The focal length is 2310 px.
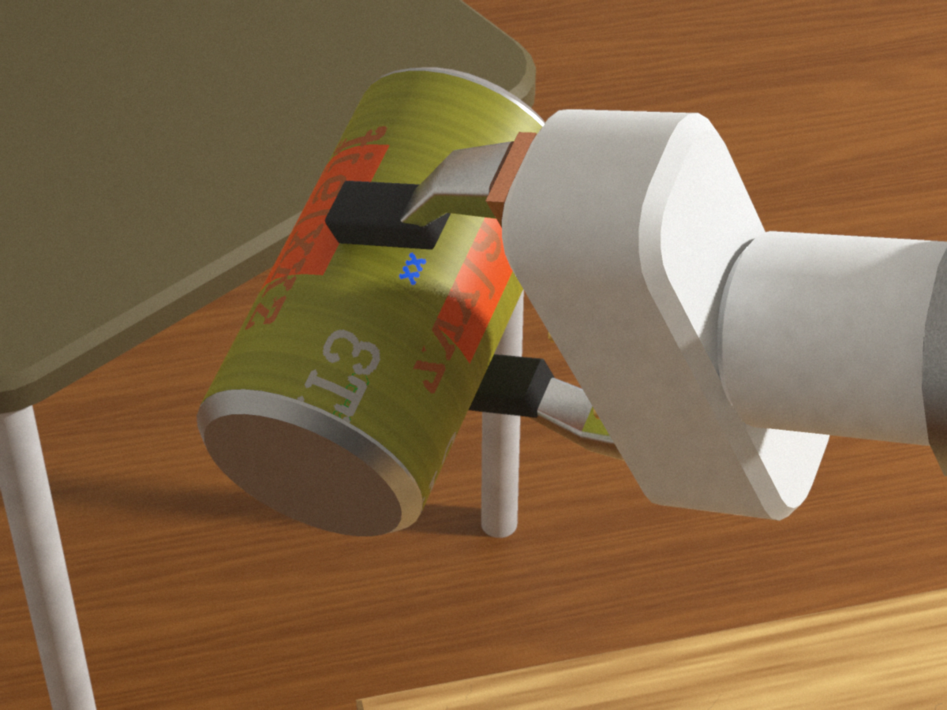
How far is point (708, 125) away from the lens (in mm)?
562

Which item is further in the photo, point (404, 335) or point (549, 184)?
point (404, 335)

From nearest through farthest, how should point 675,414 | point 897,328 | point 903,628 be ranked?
point 897,328, point 675,414, point 903,628

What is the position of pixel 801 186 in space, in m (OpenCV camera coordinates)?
(0.292, -0.150, 2.058)

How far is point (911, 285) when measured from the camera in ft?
1.79

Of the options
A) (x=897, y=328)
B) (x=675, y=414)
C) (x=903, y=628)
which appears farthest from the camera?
(x=903, y=628)

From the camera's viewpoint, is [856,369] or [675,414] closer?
[856,369]

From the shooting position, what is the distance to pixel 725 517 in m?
1.81

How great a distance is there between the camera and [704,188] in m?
0.56

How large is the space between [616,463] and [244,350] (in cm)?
124.4

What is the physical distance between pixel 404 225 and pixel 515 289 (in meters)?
0.06

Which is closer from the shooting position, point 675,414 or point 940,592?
point 675,414

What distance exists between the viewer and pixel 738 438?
1.944ft

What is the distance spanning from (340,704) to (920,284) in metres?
1.19

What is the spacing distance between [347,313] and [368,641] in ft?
3.74

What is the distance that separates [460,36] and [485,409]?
0.85m

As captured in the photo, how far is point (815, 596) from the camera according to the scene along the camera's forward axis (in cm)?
175.5

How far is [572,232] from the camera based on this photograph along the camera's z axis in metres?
0.55

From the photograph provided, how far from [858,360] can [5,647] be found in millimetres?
1270

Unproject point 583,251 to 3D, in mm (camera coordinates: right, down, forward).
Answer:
(26, -25, 550)

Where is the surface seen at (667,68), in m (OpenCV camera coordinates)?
(0.182, -0.269, 2.166)

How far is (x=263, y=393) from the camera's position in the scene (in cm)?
59.8

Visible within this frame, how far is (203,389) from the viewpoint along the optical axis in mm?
1894
